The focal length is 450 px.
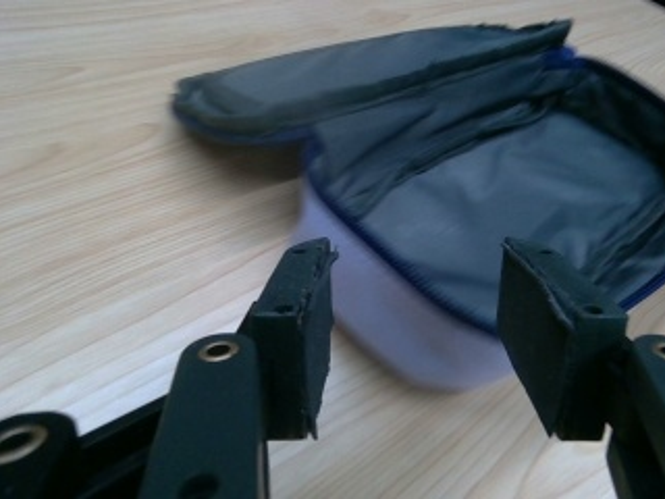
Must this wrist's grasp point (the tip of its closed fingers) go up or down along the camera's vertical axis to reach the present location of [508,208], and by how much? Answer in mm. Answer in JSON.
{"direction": "up", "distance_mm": 27}

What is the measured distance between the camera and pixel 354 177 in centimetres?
20.3

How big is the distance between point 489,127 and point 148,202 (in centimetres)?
17.5

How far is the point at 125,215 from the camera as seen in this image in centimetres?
19.4

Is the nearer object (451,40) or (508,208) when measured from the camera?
(508,208)

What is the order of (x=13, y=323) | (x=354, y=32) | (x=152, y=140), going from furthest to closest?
(x=354, y=32) → (x=152, y=140) → (x=13, y=323)

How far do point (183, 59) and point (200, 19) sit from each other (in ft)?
0.166

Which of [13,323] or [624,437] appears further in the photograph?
[13,323]

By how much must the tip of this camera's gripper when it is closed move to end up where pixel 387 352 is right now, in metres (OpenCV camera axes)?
(0.000, 0.029, 0.046)

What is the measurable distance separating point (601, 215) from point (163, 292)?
7.73 inches

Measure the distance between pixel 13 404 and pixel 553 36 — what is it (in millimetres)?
288

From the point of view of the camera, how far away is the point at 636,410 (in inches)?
2.44

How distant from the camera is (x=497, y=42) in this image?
0.226 meters

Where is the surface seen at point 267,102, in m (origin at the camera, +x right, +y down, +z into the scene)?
(-0.027, -0.061, 0.192)

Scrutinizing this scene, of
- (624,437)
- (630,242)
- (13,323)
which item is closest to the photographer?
(624,437)

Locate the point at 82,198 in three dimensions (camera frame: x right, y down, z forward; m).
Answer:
(-0.104, -0.021, 0.197)

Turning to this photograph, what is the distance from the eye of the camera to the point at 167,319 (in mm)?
165

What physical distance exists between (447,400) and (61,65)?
10.22 inches

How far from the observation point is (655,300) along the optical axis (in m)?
0.191

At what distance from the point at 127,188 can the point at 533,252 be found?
17.4 cm

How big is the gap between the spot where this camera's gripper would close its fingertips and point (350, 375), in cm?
6.0

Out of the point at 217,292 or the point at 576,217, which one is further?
the point at 576,217

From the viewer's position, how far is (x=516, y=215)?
20.4 cm

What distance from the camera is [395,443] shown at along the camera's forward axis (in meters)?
0.144

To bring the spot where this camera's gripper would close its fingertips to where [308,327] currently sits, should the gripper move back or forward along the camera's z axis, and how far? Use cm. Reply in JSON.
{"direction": "back", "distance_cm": 3.6}

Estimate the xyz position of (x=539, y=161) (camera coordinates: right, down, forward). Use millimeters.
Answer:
(109, -46, 228)

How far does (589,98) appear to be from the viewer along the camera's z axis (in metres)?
0.250
